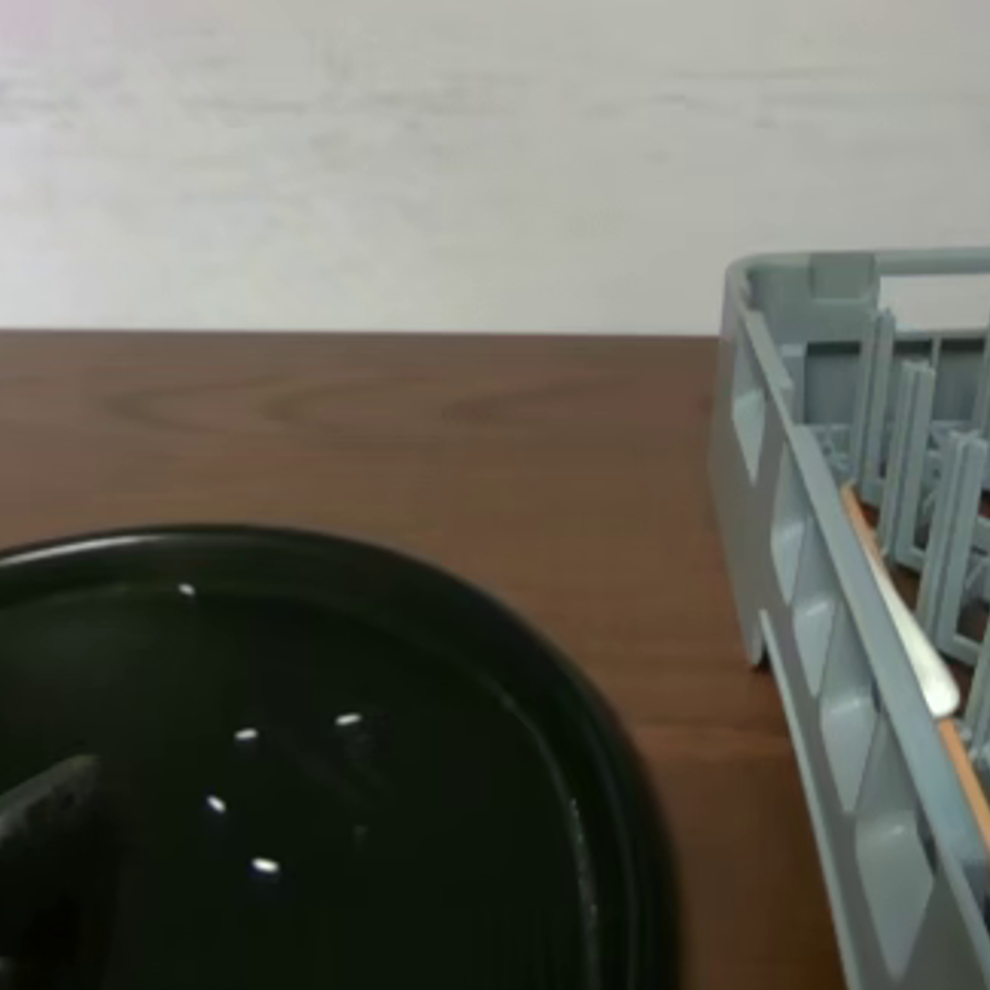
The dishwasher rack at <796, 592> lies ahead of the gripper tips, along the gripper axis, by 181 mm.
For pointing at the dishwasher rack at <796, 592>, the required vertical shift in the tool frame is down.
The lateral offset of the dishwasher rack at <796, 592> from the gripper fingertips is 49 mm right.
